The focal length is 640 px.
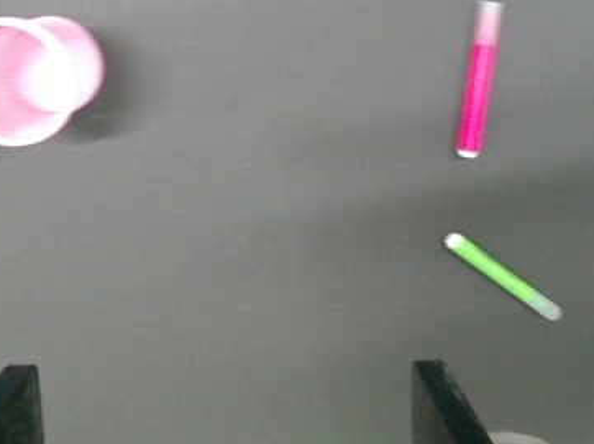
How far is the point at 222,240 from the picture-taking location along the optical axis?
0.578 meters

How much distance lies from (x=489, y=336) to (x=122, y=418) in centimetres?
36.7

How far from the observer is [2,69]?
19.68 inches

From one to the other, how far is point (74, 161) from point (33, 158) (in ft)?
0.117

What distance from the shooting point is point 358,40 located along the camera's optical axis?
1.719 feet

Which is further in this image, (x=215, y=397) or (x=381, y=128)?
(x=215, y=397)

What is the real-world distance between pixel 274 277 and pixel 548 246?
0.835ft

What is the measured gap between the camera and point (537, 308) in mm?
613

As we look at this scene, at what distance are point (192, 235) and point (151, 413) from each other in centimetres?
19.3

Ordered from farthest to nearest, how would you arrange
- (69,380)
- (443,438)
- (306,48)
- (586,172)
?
(69,380) → (586,172) → (306,48) → (443,438)

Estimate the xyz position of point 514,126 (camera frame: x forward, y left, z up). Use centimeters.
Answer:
(55.8, -19.0, 8.4)

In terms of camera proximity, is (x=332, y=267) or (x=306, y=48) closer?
(x=306, y=48)

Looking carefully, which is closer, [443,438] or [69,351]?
[443,438]

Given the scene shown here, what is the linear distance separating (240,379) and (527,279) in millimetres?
288

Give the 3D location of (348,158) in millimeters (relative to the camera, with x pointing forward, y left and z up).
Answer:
(559, -45, 57)

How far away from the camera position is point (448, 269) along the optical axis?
60.1 centimetres

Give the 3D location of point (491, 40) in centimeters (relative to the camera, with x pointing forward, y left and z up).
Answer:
(52.4, -16.2, 15.2)

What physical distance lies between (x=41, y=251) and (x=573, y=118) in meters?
0.488

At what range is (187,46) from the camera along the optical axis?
51.7 centimetres

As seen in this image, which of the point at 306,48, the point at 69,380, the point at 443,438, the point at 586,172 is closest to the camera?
the point at 443,438

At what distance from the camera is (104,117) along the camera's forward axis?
0.533 metres

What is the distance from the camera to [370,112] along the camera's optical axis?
0.546m

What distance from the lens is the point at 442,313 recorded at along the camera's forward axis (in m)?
0.616
